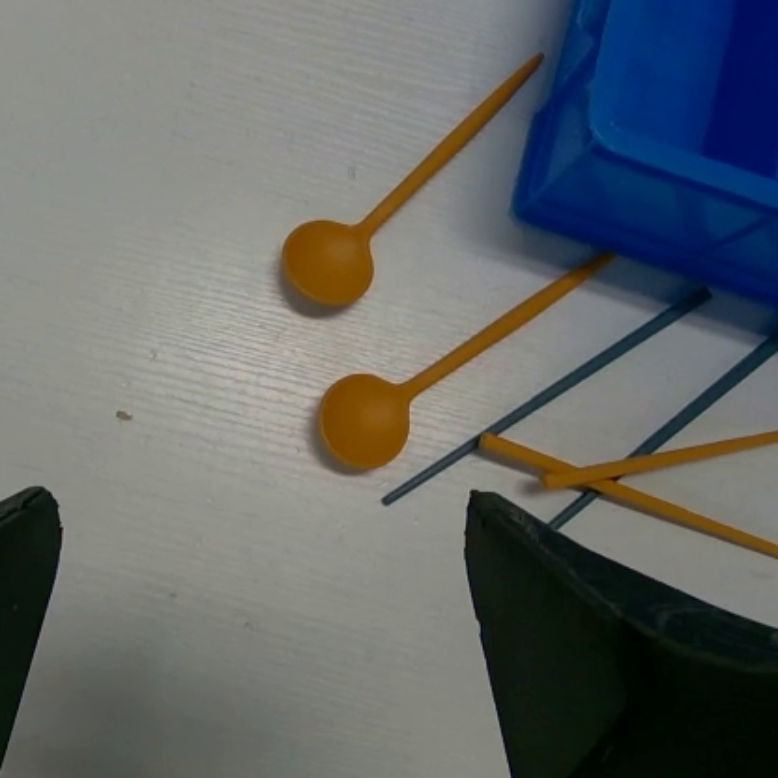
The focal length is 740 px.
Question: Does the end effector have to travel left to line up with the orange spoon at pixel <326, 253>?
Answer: no

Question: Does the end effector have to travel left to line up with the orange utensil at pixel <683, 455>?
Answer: no

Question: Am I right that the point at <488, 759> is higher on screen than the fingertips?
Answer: no

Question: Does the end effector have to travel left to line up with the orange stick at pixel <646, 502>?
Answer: no

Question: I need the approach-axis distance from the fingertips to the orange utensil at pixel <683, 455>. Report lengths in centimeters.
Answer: 12.3

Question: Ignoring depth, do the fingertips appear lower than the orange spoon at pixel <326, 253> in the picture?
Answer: yes

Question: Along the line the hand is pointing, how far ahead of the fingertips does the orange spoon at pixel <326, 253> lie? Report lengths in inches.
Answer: 6.9

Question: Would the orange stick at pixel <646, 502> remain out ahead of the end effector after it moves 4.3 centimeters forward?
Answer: yes

